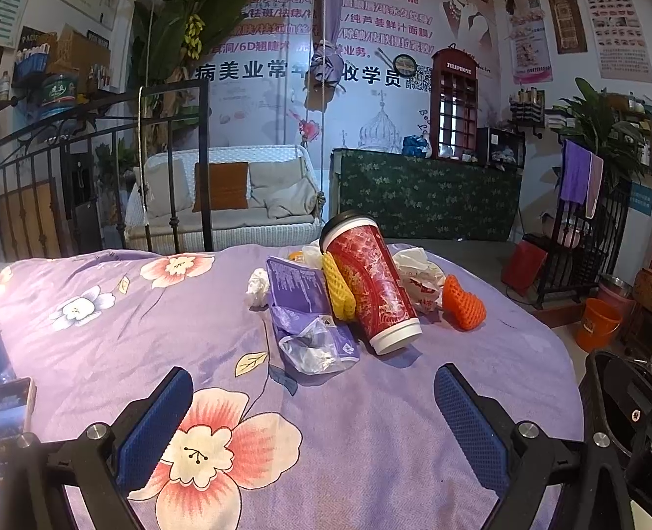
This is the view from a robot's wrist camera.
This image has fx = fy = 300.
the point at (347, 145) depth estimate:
275 centimeters
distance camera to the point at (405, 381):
30 centimeters
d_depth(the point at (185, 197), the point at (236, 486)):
172 centimeters
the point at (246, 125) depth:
255 centimeters
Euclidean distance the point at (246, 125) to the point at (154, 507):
290 centimeters
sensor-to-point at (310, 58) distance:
236 centimeters
